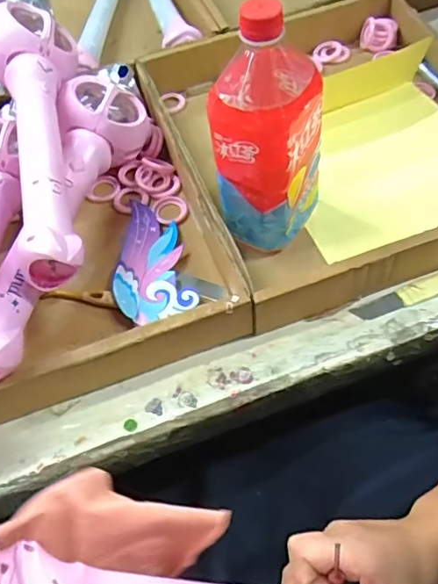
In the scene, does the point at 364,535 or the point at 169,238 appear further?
the point at 169,238

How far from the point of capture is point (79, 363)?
16.23 inches

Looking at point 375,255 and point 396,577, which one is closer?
point 396,577

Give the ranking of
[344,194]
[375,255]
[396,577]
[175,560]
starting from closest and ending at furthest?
[175,560] → [396,577] → [375,255] → [344,194]

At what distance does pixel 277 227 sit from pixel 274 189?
0.167 feet

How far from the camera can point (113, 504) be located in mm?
286

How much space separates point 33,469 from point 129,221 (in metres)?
0.254

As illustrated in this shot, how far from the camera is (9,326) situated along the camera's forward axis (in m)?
0.396

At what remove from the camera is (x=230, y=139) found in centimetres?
41.0

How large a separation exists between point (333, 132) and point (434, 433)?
34.3cm

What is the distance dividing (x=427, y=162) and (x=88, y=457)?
449mm

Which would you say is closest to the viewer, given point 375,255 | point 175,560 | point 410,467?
point 175,560

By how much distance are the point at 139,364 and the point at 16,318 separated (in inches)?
4.20

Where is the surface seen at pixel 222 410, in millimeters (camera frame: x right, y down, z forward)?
(3, 98, 444)

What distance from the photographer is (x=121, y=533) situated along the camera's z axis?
27.9 cm

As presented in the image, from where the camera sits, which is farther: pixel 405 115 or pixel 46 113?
pixel 405 115

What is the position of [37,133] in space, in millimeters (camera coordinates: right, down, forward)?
(-159, -139, 464)

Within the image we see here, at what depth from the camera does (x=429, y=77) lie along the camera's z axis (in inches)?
24.86

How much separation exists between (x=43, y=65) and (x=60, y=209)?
0.185 meters

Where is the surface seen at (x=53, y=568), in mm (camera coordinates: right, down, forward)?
(-74, 123, 241)

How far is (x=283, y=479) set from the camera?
526mm

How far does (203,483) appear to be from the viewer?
0.529 metres

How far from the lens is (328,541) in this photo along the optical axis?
1.082ft
